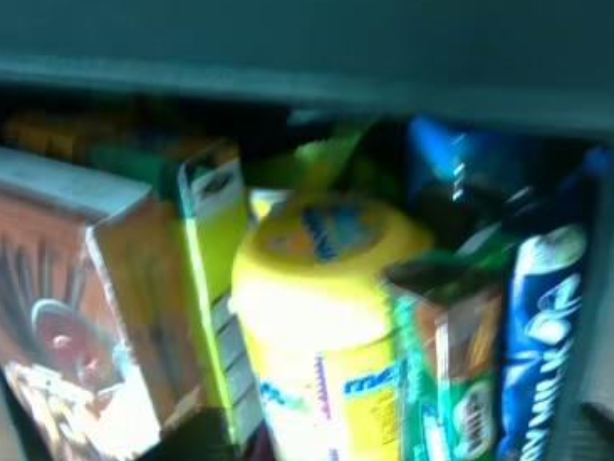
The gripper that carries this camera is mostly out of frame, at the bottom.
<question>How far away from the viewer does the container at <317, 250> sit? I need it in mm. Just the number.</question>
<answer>146</answer>
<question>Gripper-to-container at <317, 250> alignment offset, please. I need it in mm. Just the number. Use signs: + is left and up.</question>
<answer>[19, 9]</answer>
